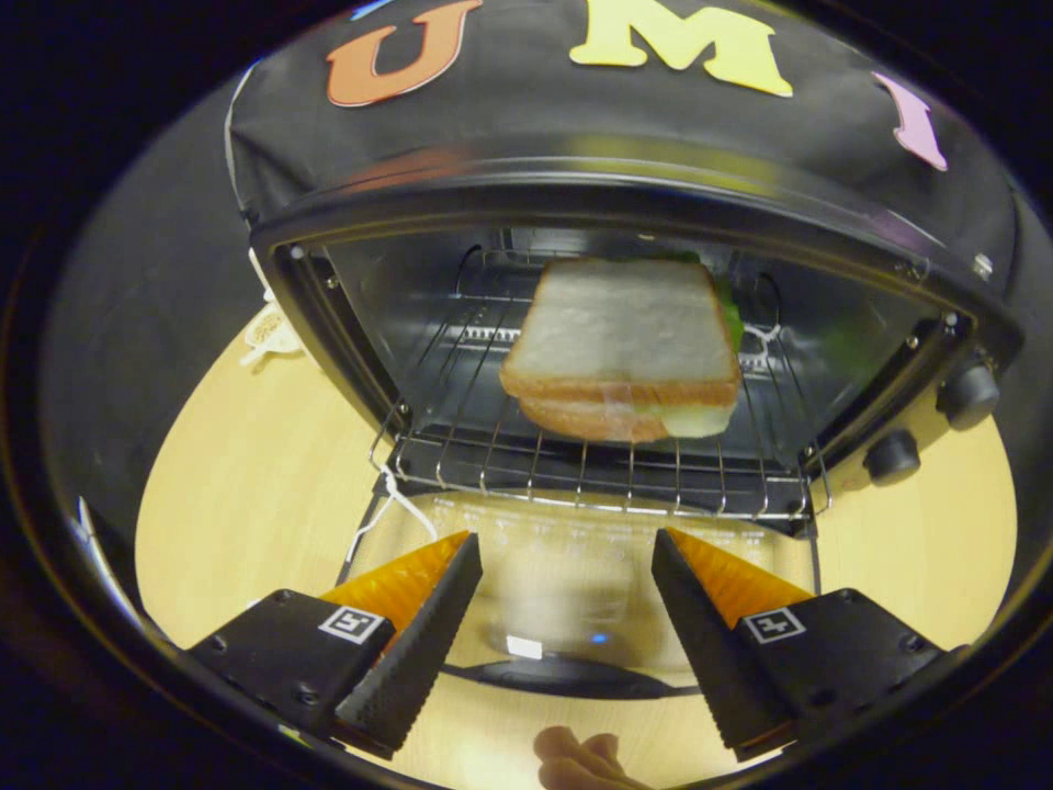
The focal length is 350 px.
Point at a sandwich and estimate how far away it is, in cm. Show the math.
Location: (623, 346)
Endpoints: (511, 347), (737, 354)
Size in pixels = √((737 - 511)² + (354 - 347)²) = 226 px
Actual size ≈ 9.7 cm
Depth = focal length × actual size / size in pixels = 350 × 9.7 / 226 = 15.0 cm
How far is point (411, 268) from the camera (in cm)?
17.4
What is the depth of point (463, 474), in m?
0.19
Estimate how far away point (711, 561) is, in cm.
11.2
